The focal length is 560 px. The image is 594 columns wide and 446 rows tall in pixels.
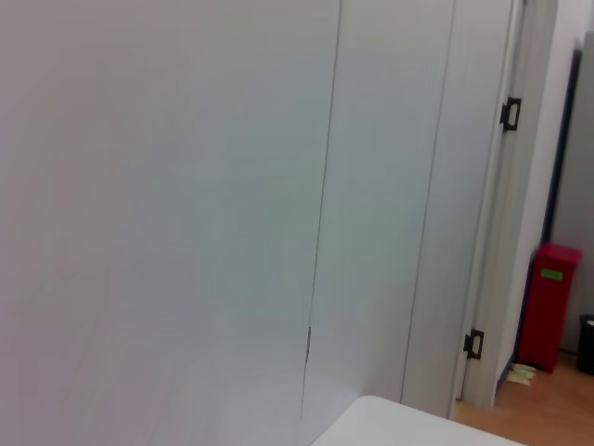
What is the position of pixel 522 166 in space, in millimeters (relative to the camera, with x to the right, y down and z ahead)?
(975, -248, 2404)

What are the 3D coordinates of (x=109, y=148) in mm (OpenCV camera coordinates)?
(-108, -46, 338)

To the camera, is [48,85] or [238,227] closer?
[48,85]

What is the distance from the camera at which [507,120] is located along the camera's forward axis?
7.867ft

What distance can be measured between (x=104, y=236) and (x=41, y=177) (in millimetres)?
60

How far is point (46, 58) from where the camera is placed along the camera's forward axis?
0.290 meters

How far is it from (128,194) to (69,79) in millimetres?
82

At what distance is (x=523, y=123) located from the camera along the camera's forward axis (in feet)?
7.790

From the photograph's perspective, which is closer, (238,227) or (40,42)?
(40,42)

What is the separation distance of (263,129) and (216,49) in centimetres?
9.1

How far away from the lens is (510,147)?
2.410 meters

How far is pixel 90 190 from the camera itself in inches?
13.09

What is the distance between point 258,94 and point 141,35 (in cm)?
13.4

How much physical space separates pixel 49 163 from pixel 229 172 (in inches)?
6.49

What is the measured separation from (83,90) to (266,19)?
18.6 cm

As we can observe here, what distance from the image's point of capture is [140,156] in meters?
0.361

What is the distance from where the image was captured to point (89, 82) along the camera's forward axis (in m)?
0.316

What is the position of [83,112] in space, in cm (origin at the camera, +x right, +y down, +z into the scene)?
(-11.5, -6.3, 31.7)

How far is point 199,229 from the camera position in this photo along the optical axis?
43.1 centimetres

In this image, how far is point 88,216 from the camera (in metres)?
0.336
